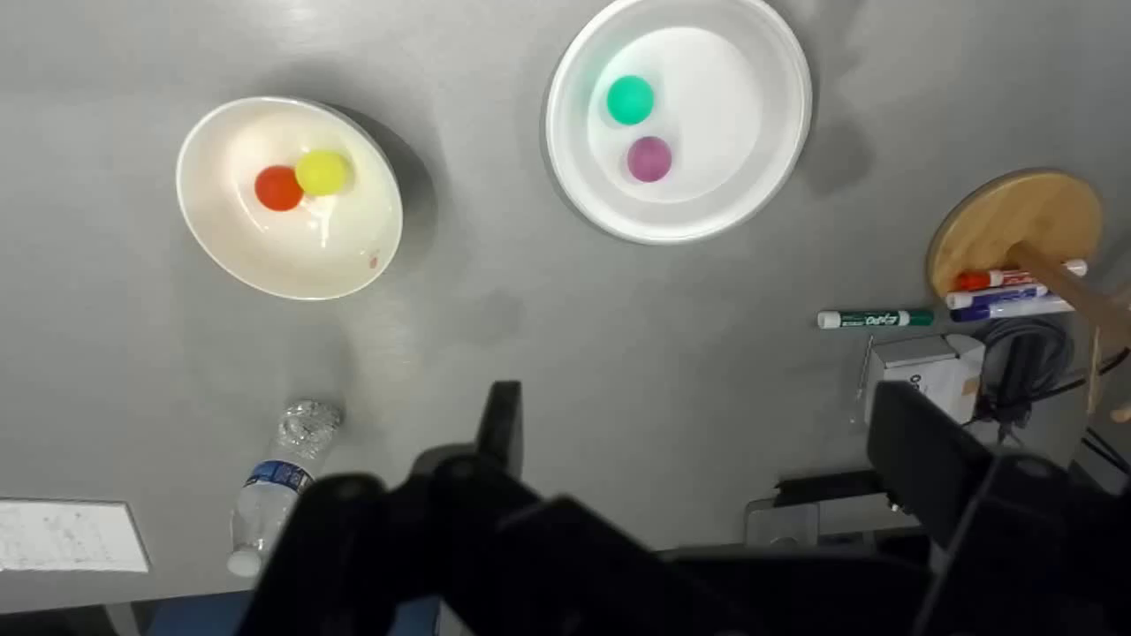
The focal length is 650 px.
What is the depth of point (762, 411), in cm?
76.5
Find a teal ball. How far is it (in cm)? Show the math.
Pixel: (630, 99)
Opposite edges: (630, 75), (630, 125)
Size in pixels = 125 - 75 = 50 px
Physical size ≈ 3.9 cm
Distance = focal length * physical size / size in pixels = 650 * 3.9 / 50 = 50.7 cm
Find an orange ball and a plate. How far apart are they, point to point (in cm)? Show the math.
Orange ball: pixel (278, 187), depth ≈ 54.9 cm
Plate: pixel (720, 132), depth ≈ 57.5 cm
Gap in the image plane ≈ 38.4 cm
Depth gap = 57.5 - 54.9 = 2.6 cm
Total distance = sqrt(gap in the image plane^2 + depth gap^2) = sqrt(38.4^2 + 2.6^2) = 38.5 cm
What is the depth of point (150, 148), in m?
0.569
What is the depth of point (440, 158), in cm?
58.4
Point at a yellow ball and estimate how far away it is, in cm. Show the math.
Pixel: (322, 172)
Opposite edges: (296, 177), (351, 168)
Size in pixels = sqrt((351 - 296)^2 + (177 - 168)^2) = 56 px
Physical size ≈ 4.5 cm
Distance = focal length * physical size / size in pixels = 650 * 4.5 / 56 = 52.2 cm
